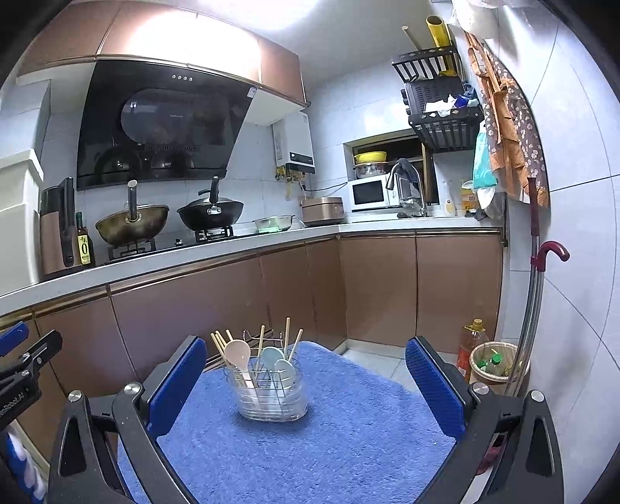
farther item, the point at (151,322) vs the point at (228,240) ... point at (228,240)
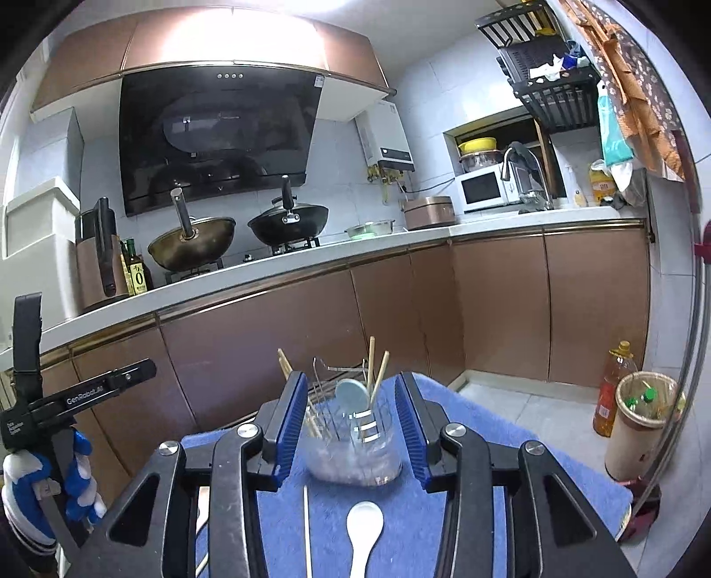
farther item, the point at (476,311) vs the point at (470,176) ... point at (470,176)
